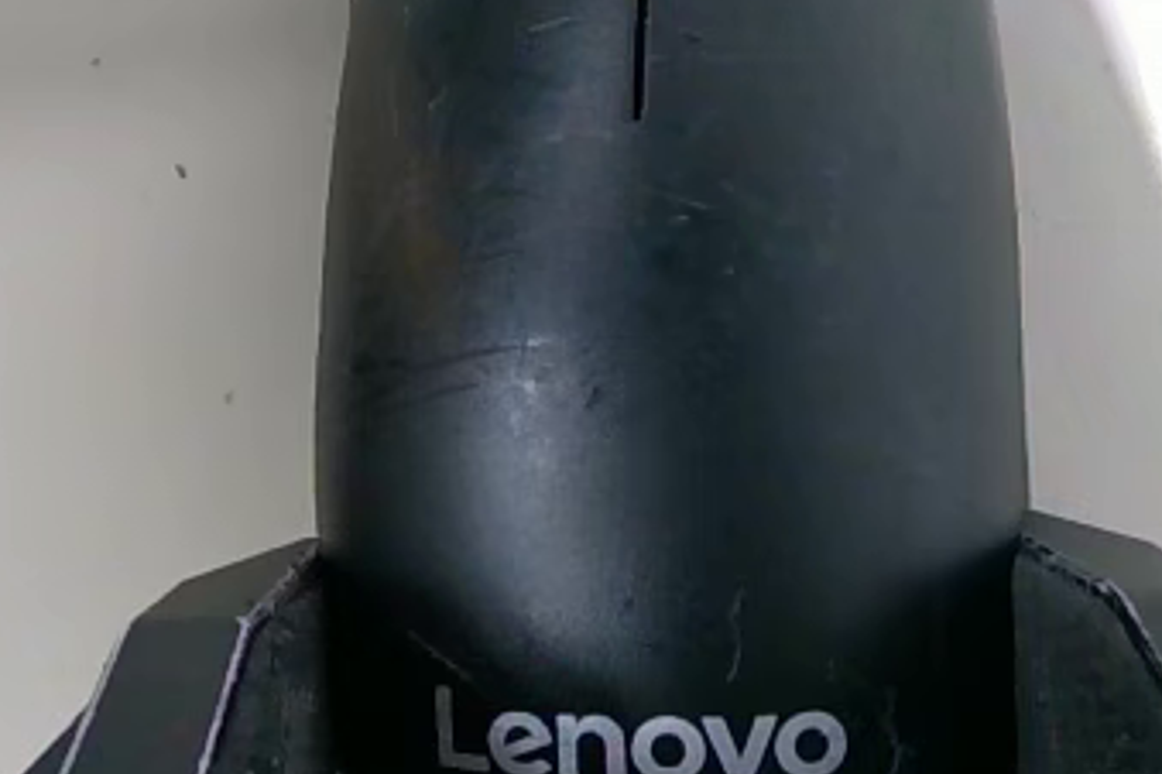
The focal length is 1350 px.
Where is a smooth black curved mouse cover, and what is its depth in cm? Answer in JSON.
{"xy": [670, 388], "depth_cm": 8.5}
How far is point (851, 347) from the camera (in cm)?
8.7
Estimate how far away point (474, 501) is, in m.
0.086
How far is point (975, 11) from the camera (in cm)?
10.4
